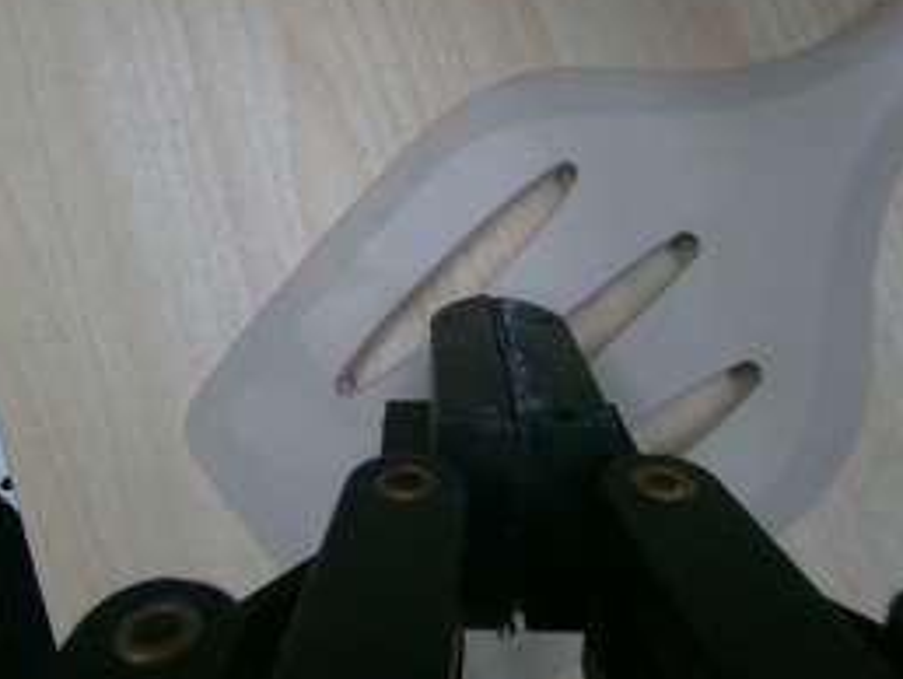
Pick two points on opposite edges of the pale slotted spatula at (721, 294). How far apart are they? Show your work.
Physical size: about 7.0 cm
Opposite edges: (643, 73), (800, 515)
Apparent size = sqrt((800 - 643)^2 + (515 - 73)^2) = 469 px
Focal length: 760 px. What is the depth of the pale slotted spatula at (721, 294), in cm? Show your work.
Depth = focal length * physical size / apparent size = 760 * 7.0 / 469 = 11.3 cm
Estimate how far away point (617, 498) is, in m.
0.067
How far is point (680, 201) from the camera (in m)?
0.114
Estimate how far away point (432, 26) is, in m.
0.121
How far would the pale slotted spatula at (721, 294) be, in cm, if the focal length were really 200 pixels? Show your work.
Depth = focal length * physical size / apparent size = 200 * 7.0 / 469 = 3.0 cm
